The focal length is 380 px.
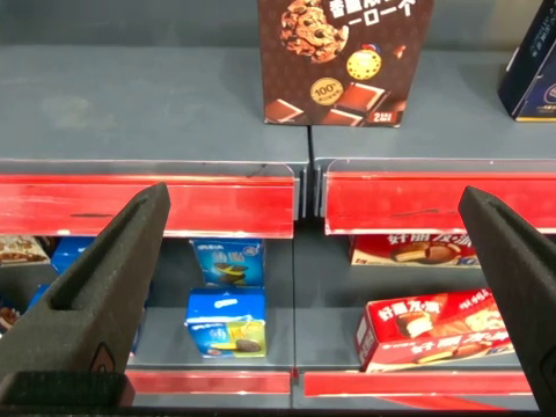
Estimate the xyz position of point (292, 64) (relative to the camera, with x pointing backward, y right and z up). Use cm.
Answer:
(-20.6, 0.8, 7.9)

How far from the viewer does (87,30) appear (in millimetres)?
334

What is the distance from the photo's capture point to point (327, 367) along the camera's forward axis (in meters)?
0.514

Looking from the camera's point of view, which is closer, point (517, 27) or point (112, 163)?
point (112, 163)

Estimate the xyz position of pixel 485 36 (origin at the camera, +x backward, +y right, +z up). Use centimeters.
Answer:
(-30.6, 17.2, 14.3)

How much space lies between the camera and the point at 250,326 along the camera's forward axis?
0.451 meters

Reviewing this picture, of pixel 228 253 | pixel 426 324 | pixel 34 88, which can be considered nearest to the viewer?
pixel 34 88

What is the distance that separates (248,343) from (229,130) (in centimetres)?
33.5

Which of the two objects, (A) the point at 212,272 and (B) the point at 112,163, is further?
(A) the point at 212,272

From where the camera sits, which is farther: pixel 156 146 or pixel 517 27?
pixel 517 27

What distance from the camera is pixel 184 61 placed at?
301mm

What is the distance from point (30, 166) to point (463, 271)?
1.887 feet

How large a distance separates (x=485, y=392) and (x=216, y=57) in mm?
551

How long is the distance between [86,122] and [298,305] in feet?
1.328

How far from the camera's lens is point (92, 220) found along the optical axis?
0.784 ft

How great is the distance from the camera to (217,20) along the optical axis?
12.71 inches

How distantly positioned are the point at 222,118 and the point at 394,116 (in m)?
0.109

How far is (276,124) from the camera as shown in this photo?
0.240 metres

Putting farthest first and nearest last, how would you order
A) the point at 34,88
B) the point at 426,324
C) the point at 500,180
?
1. the point at 426,324
2. the point at 34,88
3. the point at 500,180

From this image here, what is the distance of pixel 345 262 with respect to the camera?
1.980 ft

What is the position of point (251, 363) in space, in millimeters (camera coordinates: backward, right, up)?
(-526, -36, -214)

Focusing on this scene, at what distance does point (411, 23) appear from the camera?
18.5 centimetres

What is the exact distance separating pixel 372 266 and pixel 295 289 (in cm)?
12.6
